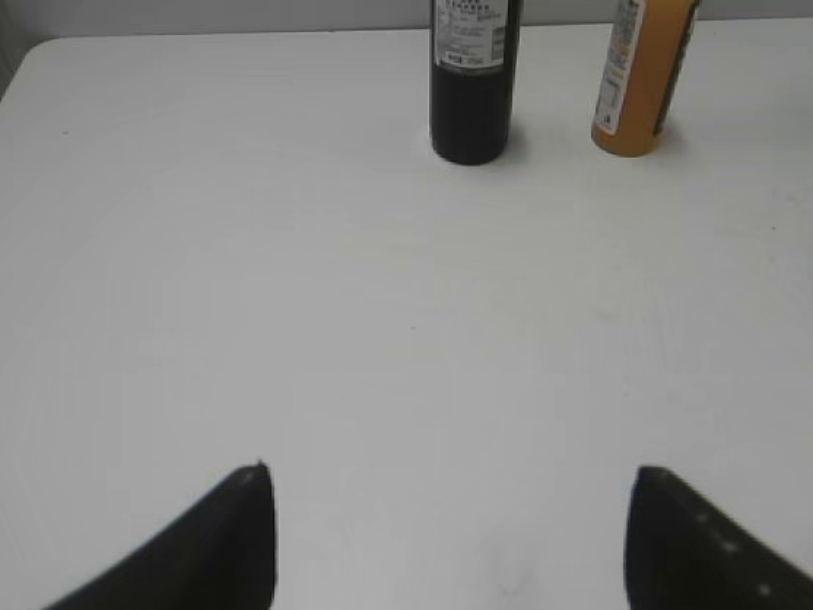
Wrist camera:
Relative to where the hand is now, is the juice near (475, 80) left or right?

right

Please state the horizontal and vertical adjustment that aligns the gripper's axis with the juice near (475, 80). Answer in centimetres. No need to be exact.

right 2 centimetres, up 6 centimetres

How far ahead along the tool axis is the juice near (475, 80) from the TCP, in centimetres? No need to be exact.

40 centimetres

